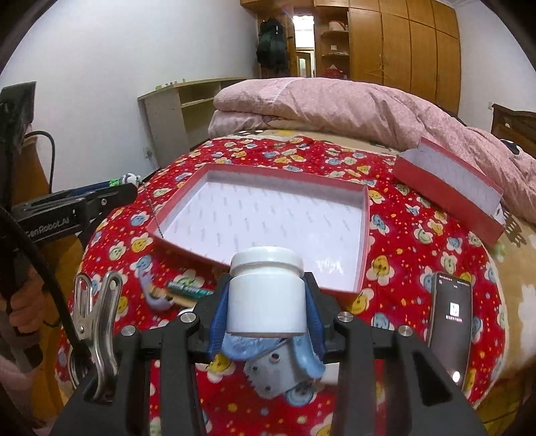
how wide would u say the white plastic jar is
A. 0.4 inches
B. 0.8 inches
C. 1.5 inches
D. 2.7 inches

C.

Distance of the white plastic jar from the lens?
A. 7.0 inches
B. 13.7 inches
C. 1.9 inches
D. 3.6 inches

D.

